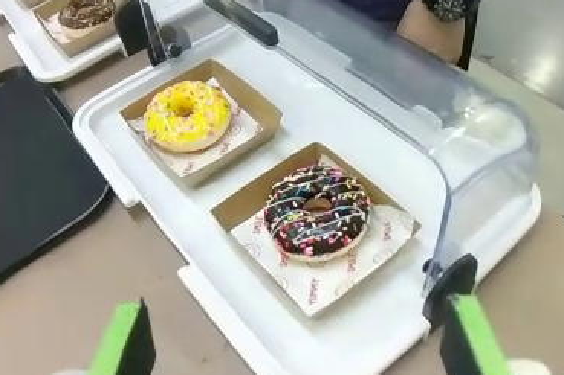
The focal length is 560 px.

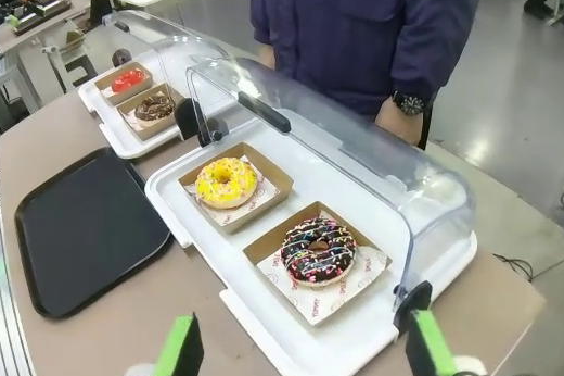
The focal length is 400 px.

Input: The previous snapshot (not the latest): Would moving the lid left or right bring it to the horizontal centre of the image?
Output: Left
